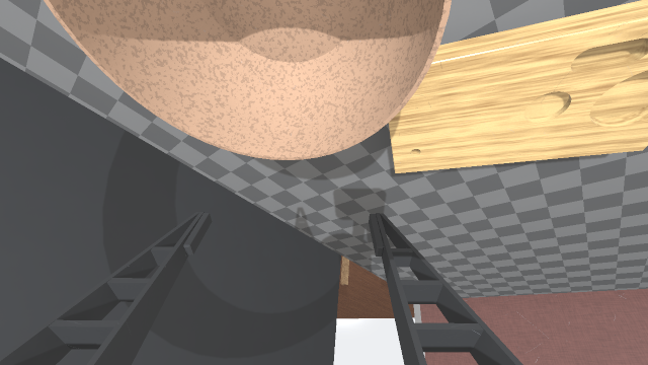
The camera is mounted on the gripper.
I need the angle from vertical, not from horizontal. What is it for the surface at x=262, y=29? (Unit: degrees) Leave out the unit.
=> 90
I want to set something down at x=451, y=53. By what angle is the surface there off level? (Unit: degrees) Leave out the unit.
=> 89
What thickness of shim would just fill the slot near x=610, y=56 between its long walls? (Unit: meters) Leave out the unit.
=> 0.013
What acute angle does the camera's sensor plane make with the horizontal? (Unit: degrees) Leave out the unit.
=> 54
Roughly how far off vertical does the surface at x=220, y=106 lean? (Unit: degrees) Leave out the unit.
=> 11
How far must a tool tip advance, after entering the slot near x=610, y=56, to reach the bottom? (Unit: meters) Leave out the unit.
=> 0.006
